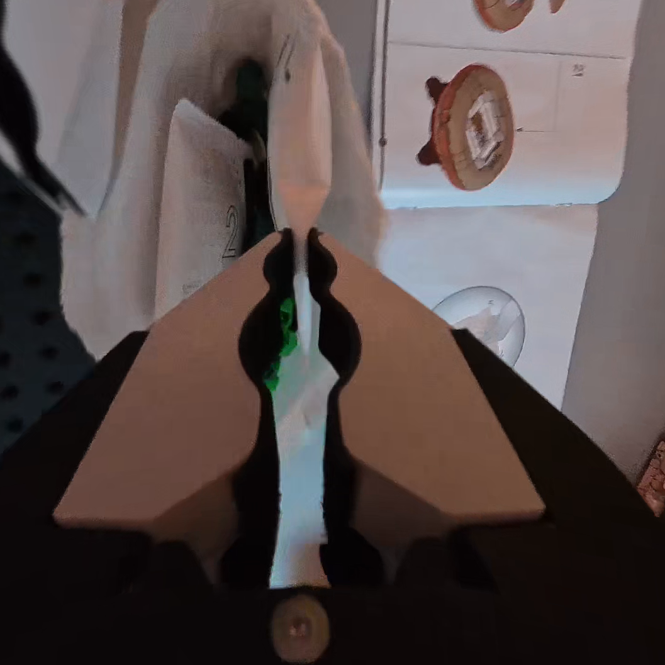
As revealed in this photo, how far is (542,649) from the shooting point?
5.4 cm

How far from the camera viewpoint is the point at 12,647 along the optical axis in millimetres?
55

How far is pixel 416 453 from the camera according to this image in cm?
7.5

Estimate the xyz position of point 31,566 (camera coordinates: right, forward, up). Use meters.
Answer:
(-0.035, 0.061, -0.027)

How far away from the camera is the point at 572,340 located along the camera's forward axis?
404mm

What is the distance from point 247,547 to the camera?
365 mm

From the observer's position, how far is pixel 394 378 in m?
0.087

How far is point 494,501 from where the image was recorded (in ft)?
0.230

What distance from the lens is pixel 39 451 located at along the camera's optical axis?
2.88 inches

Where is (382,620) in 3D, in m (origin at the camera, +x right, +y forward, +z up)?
(0.005, 0.055, -0.028)
